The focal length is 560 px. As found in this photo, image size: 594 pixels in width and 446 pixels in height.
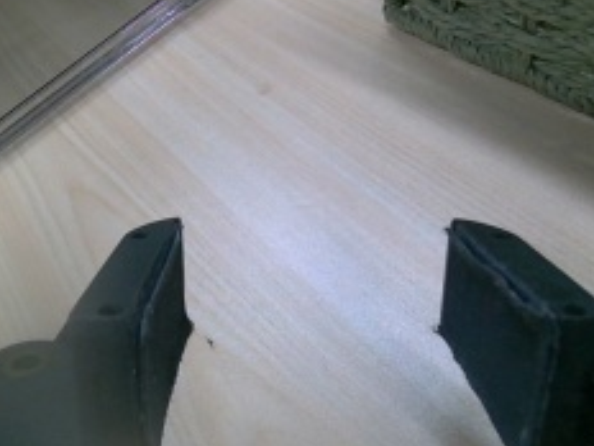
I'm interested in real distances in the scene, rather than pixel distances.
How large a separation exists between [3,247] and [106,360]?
153 millimetres

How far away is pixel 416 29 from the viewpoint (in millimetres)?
200

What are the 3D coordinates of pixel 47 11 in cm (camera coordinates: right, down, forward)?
(-13.3, -11.3, 28.8)

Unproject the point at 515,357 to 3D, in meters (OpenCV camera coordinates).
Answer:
(0.030, 0.018, 0.078)

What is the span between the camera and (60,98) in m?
0.238

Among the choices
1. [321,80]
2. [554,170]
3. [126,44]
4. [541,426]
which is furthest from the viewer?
[126,44]

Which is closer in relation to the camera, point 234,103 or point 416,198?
point 416,198

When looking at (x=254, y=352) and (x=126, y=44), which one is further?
(x=126, y=44)

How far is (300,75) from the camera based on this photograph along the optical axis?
8.22 inches

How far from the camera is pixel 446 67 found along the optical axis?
192 mm

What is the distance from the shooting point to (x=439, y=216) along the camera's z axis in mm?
161

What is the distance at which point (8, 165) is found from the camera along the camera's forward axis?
0.226 metres

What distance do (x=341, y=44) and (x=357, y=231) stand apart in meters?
0.085

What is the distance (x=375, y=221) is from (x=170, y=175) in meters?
0.078

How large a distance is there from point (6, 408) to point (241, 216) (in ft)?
0.399

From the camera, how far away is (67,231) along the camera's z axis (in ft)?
0.643

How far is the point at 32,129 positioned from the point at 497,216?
191 millimetres

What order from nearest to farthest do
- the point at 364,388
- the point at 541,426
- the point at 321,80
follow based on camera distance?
the point at 541,426 < the point at 364,388 < the point at 321,80

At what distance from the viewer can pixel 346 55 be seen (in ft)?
0.685

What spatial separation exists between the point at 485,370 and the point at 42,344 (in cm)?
6.5

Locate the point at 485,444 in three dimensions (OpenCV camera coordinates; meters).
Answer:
(0.042, 0.049, 0.126)

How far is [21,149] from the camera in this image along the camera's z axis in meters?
0.229

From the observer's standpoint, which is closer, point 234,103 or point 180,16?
point 234,103
